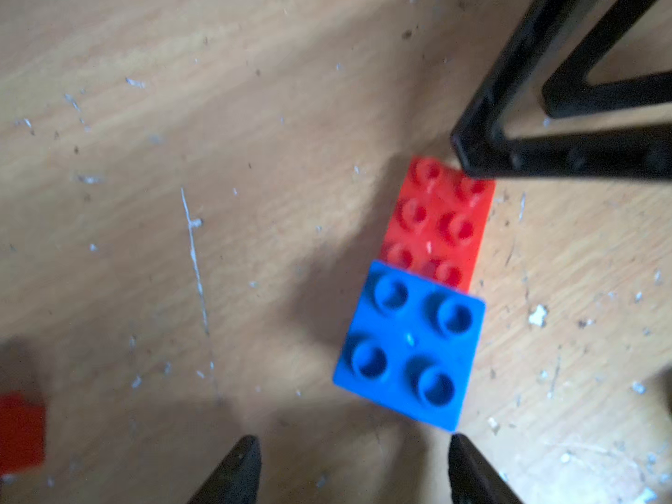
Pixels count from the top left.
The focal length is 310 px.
(1) How far does the hand need to go straight ahead to be even with the blue brick at column 411, row 340? (in inches) Just the number.
Solution: 0.2
(2) distance left right from fingers to the blue brick at column 411, row 340? (in inches)
Solution: right by 0.7
